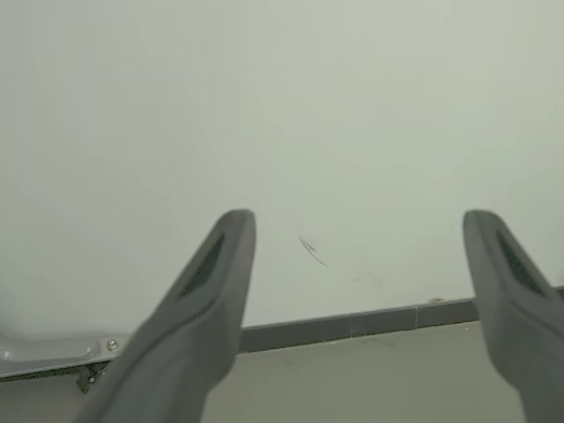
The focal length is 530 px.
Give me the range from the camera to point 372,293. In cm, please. About 88.2 cm.
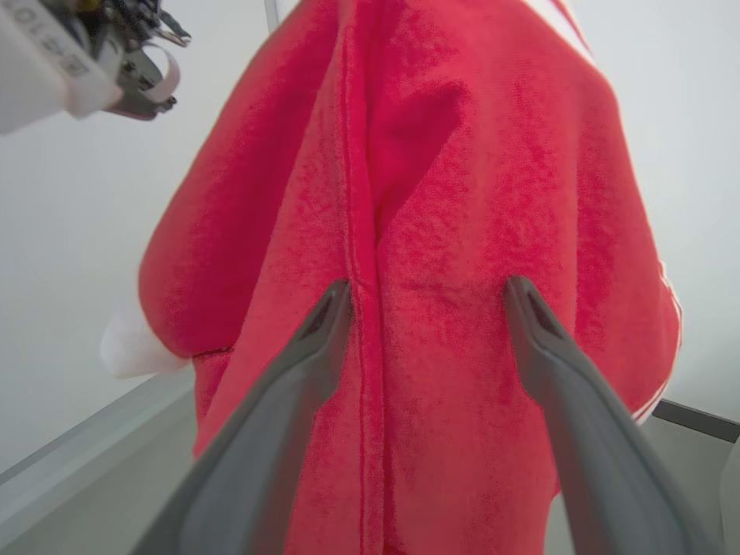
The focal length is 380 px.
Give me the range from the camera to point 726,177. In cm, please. About 50.6 cm.
